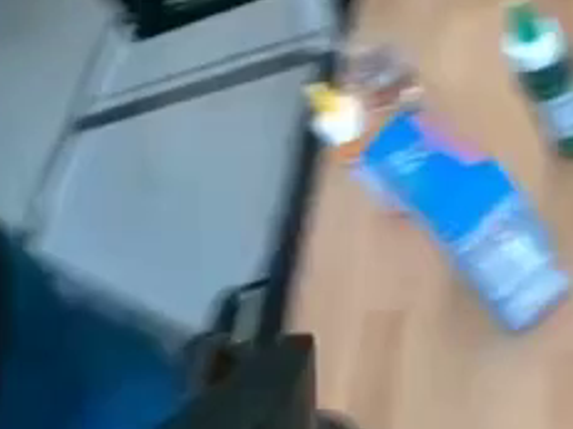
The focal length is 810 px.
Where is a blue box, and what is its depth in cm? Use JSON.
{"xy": [445, 182], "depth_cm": 38.3}
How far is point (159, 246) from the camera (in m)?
2.07
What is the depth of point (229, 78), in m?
2.32
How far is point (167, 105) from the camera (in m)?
2.41
